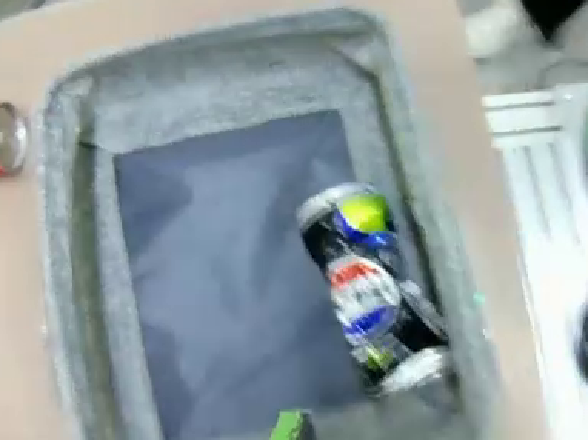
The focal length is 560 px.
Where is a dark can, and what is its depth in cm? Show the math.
Location: (393, 328)
Edge pixels: (334, 188), (416, 384)
Size in pixels = sqrt((416 - 334)^2 + (384 - 188)^2) = 212 px
Physical size ≈ 12.3 cm
Depth = focal length * physical size / size in pixels = 560 * 12.3 / 212 = 32.5 cm
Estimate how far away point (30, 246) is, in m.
0.353
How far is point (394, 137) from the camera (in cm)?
35.7
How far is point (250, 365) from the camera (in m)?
0.347
